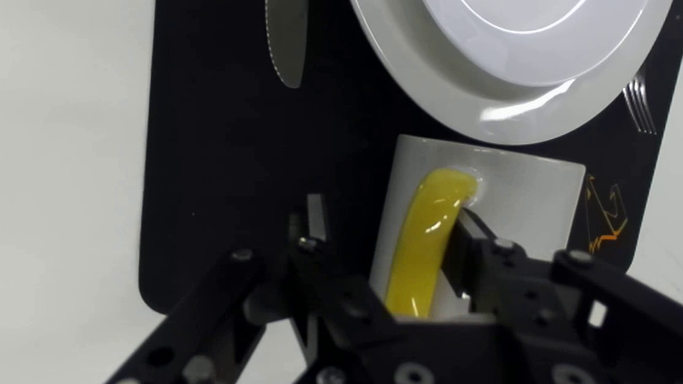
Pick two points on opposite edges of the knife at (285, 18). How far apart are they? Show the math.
Actual size ≈ 2.1 cm
Edges: (265, 18), (307, 20)
Apparent size = sqrt((307 - 265)^2 + (20 - 18)^2) = 42 px
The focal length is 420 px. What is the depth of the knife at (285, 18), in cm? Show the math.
Distance = focal length * actual size / apparent size = 420 * 2.1 / 42 = 21.0 cm
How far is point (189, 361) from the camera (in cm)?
8.2
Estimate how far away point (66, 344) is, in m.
0.19
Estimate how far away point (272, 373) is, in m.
0.23
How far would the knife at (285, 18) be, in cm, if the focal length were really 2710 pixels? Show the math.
Distance = focal length * actual size / apparent size = 2710 * 2.1 / 42 = 135.5 cm
